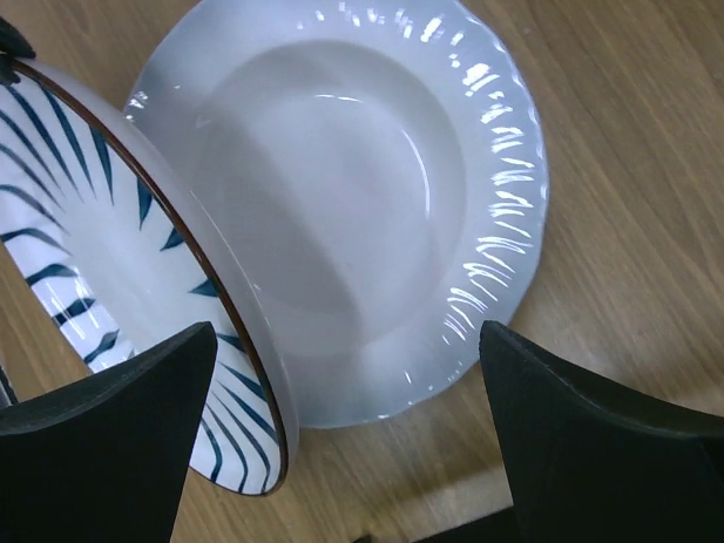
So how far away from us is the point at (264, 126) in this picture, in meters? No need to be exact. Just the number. 0.23
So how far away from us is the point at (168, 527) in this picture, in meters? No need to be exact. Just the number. 0.11
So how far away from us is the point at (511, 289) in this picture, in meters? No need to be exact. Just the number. 0.18
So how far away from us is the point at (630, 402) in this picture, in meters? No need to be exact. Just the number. 0.08
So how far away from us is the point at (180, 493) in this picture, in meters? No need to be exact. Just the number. 0.12
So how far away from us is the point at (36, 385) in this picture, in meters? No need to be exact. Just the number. 0.31
